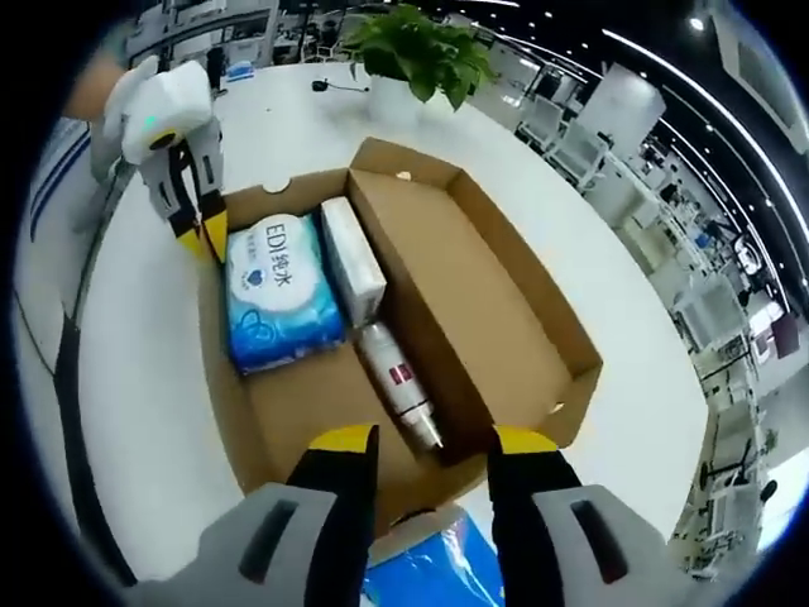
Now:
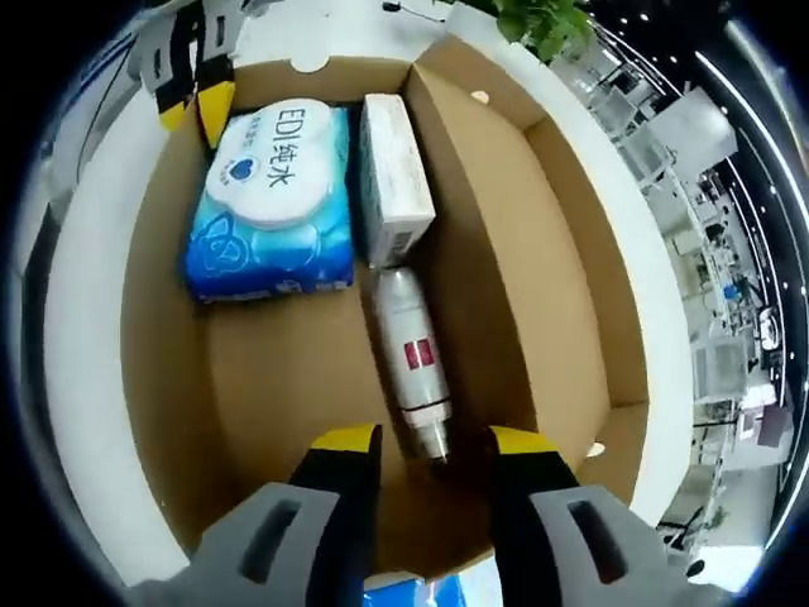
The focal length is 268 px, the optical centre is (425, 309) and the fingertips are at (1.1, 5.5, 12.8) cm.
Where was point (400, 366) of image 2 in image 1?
[389, 385]
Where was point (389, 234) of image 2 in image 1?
[361, 302]
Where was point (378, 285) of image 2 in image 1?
[363, 337]
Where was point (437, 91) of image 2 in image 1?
[369, 189]
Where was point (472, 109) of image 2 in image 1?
[398, 190]
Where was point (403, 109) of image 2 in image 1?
[349, 207]
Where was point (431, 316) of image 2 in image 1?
[402, 348]
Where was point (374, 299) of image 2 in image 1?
[362, 346]
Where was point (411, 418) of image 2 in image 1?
[406, 419]
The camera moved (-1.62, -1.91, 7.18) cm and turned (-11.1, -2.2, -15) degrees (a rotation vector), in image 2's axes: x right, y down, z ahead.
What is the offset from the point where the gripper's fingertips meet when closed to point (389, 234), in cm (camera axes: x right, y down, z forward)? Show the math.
Same point in image 1: (361, 302)
Lens distortion: small
Without the rotation = (361, 302) rotated by (11.1, 2.2, 15) degrees = (381, 234)
Disparity in x = 381 - 389 = -8 px, too small to triangulate
Estimated depth: about 13.6 cm
Right of the camera = (x - centre x) * depth / focal length = (389 - 425) * 13.6 / 268 = -1.8 cm
Down from the camera = (y - centre y) * depth / focal length = (234 - 309) * 13.6 / 268 = -3.8 cm
From the fingertips = (right, down, depth) - fingertips = (-1.8, -3.8, 13.6) - (1.1, 5.5, 12.8) = (-2.9, -9.3, 0.8) cm
Between the fingers? no
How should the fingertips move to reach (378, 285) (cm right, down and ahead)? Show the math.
Same point in image 1: (363, 337)
Lens distortion: too large to triangulate
Estimated depth: about 15.4 cm
Right of the camera = (x - centre x) * depth / focal length = (378 - 425) * 15.4 / 268 = -2.7 cm
Down from the camera = (y - centre y) * depth / focal length = (285 - 309) * 15.4 / 268 = -1.4 cm
From the fingertips = (right, down, depth) - fingertips = (-2.7, -1.4, 15.4) - (1.1, 5.5, 12.8) = (-3.8, -6.9, 2.6) cm
Between the fingers? no
